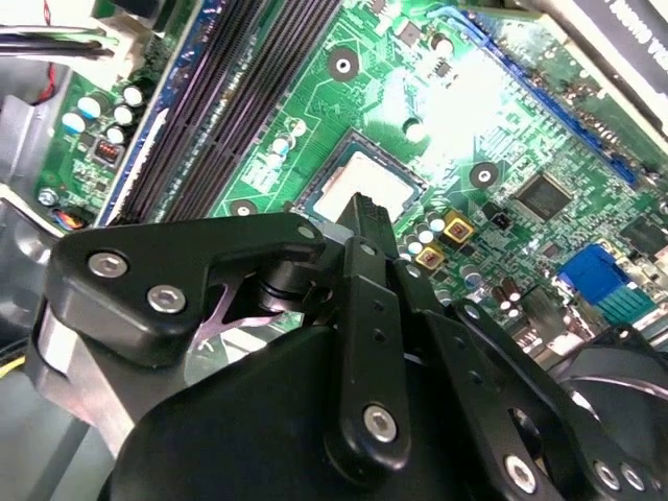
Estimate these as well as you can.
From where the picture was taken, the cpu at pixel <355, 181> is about 17 cm away.
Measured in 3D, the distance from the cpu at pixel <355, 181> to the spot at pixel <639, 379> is 13 cm.
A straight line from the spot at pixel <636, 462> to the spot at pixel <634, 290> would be 11 cm long.
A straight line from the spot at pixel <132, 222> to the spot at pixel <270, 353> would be 13 cm long.
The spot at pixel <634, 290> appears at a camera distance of 17 cm.
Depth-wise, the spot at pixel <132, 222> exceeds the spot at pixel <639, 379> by 4 cm.
